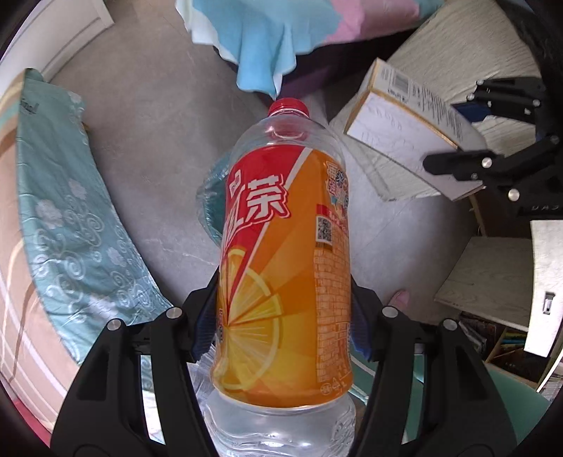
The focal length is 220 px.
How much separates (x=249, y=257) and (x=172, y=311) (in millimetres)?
40

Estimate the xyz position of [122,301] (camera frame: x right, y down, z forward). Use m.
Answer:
(-0.330, 0.166, 0.332)

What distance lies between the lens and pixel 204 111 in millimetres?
614

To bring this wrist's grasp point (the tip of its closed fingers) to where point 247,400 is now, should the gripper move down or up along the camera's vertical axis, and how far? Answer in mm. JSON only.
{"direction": "down", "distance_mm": 26}

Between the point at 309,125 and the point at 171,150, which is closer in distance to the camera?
the point at 309,125

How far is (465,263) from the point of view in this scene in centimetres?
74.8

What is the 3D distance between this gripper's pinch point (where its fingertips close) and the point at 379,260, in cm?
70.0

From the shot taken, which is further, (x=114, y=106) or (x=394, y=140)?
(x=114, y=106)

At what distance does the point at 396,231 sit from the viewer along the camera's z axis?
2.408 ft

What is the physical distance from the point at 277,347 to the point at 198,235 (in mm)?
610

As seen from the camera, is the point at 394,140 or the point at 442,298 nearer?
the point at 394,140

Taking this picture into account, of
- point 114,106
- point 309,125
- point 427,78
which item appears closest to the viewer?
point 309,125

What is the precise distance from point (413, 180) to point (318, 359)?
59.1 cm

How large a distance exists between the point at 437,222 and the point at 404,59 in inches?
29.11

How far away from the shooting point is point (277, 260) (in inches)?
2.84

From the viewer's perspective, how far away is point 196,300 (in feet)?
0.270

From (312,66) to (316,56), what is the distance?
5.0 centimetres

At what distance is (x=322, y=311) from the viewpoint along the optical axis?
0.069m

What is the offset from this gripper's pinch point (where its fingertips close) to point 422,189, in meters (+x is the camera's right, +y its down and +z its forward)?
(0.386, -0.121, 0.369)

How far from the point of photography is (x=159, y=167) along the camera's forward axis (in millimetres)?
592

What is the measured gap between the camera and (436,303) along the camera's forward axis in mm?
792

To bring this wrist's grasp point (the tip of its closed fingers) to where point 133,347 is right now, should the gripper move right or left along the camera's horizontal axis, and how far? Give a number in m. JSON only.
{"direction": "left", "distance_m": 0.057}

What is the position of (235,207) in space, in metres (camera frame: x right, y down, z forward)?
(-0.019, -0.006, 0.087)

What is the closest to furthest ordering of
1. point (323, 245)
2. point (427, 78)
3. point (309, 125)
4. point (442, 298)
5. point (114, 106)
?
1. point (323, 245)
2. point (309, 125)
3. point (427, 78)
4. point (114, 106)
5. point (442, 298)

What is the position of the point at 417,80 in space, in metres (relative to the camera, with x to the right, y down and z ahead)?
(0.266, -0.277, 0.295)

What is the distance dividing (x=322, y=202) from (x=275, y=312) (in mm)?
45

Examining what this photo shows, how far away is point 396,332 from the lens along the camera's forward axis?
6.1 centimetres
